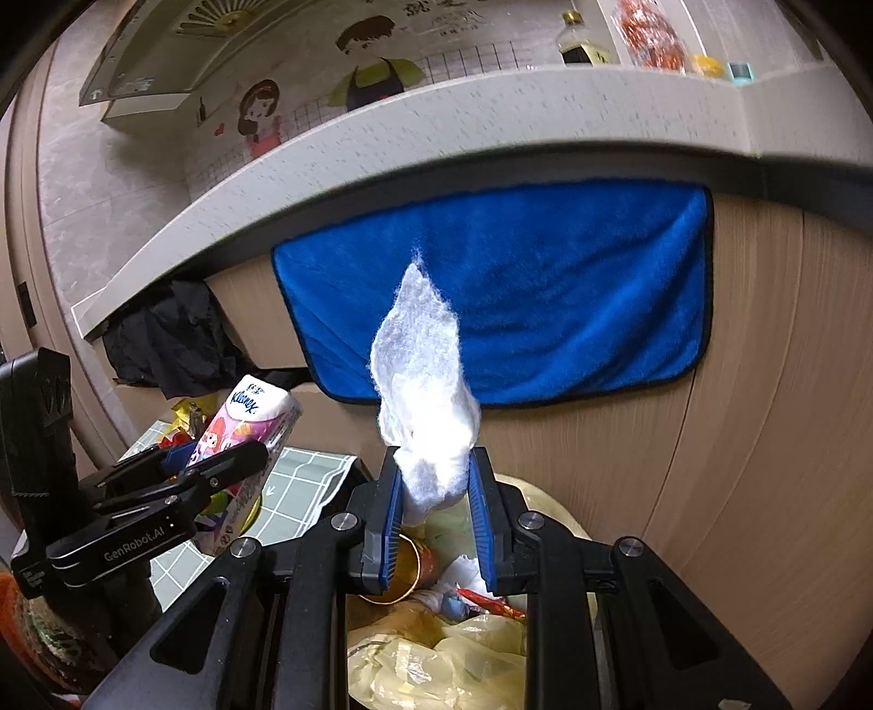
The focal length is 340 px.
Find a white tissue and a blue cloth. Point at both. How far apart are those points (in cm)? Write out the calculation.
White tissue: pixel (429, 413), depth ≈ 11.1 cm
Blue cloth: pixel (577, 289), depth ≈ 21.5 cm
Offset in the image plane ≈ 12.3 cm
Depth offset = 21.5 − 11.1 = 10.4 cm
Total distance = √(offset in the image plane² + depth offset²) = √(12.3² + 10.4²) = 16.1 cm
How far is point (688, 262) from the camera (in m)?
0.175
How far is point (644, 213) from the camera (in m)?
0.173
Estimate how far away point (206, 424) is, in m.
0.454
